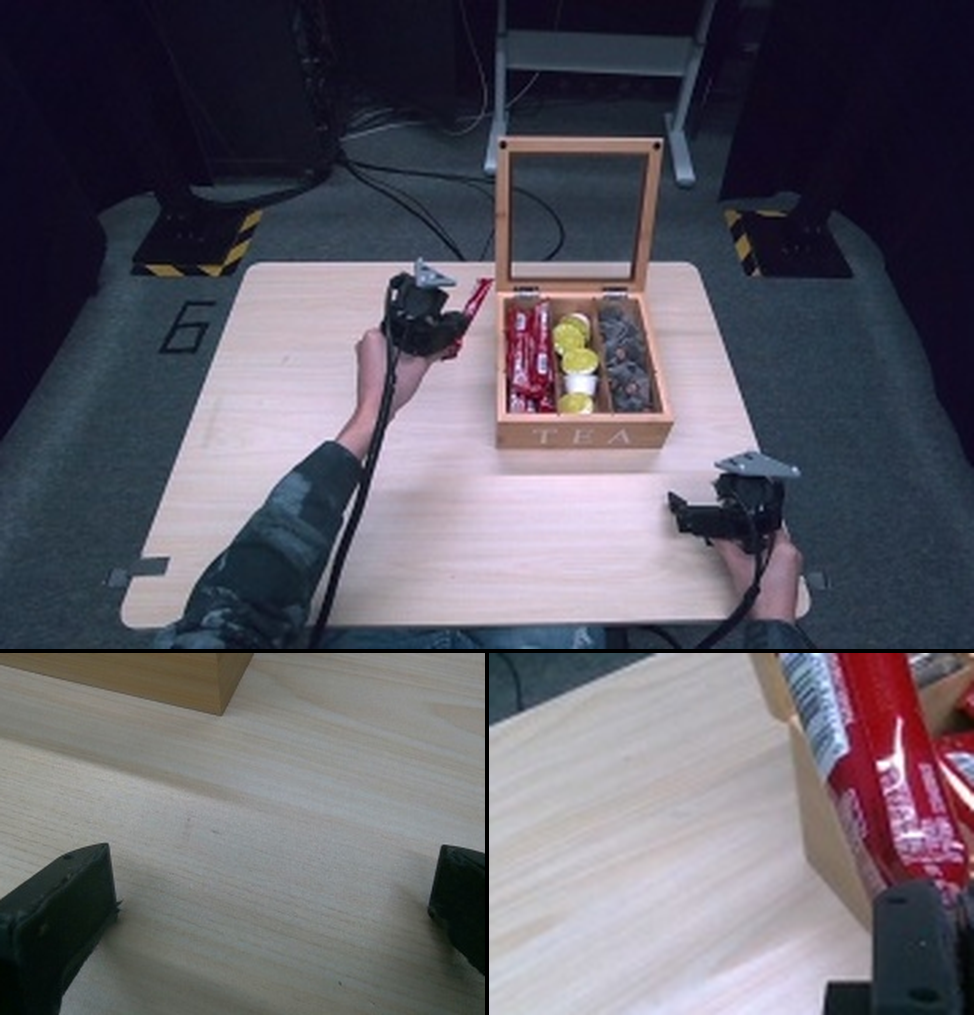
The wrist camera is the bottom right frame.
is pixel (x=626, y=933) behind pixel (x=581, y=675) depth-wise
no
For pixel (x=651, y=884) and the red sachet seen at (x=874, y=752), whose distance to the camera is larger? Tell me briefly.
Pixel (x=651, y=884) is further.
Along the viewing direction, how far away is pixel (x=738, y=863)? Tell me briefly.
That's 305 millimeters.
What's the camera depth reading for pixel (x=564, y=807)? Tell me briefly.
I'd estimate 338 millimeters.
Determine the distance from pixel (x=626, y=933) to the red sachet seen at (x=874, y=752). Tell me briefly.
About 182 millimeters, straight-line.
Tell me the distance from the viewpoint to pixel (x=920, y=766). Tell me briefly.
128 millimeters from the camera.
